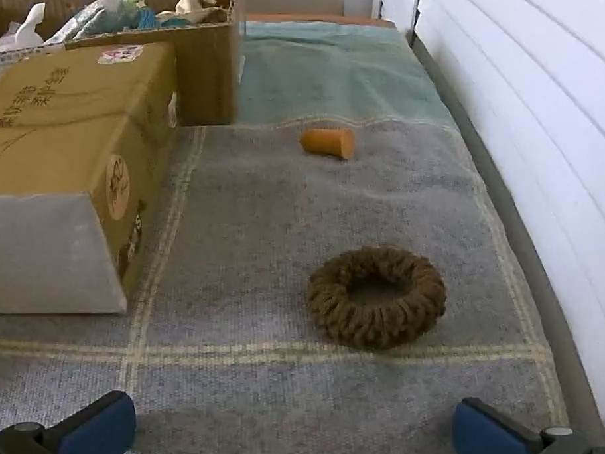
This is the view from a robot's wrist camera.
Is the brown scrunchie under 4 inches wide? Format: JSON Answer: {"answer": true}
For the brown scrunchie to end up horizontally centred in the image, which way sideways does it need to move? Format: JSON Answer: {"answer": "left"}
